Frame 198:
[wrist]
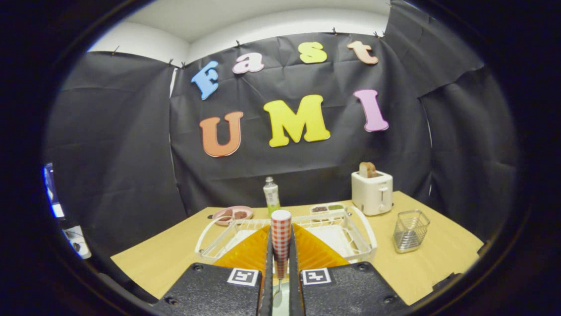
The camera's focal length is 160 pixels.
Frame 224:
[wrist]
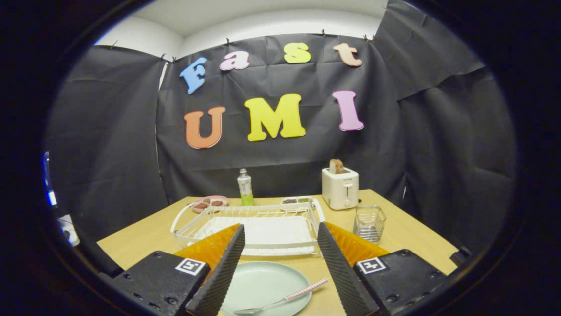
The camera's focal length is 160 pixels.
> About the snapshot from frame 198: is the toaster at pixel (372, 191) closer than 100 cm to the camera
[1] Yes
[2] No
1
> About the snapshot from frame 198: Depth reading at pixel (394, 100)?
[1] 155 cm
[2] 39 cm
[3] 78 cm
3
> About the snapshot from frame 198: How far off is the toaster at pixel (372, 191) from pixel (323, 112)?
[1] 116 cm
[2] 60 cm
2
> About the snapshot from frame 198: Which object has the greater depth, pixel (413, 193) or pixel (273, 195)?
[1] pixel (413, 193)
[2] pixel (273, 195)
1
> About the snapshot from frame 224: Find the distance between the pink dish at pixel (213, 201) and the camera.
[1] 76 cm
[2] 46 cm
1
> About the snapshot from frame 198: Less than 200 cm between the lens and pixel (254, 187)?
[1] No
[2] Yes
2
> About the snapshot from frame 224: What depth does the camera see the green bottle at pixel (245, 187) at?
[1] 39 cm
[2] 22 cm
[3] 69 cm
3
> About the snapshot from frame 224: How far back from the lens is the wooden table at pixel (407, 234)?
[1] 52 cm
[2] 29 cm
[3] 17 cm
2
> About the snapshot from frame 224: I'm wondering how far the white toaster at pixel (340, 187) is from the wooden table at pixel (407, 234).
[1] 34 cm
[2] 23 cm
1
